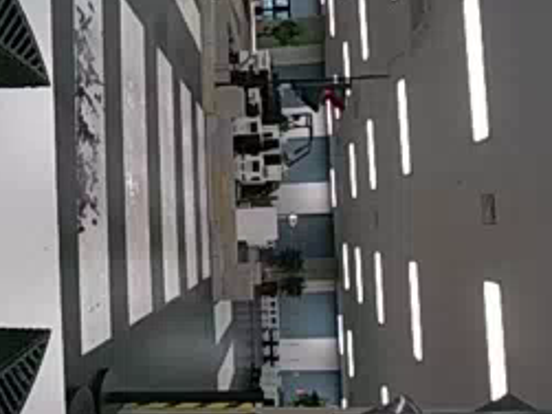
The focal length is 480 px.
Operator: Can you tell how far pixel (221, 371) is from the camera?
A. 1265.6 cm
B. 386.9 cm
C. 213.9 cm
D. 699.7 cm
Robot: D
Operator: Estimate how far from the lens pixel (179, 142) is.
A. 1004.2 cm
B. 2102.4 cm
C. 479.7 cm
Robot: C
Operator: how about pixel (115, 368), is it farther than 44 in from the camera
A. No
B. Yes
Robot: B
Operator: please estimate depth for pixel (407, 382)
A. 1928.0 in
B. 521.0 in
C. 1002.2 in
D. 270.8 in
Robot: D
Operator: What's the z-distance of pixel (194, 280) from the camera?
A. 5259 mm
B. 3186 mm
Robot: A
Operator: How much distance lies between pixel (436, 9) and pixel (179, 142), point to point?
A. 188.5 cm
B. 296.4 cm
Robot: B
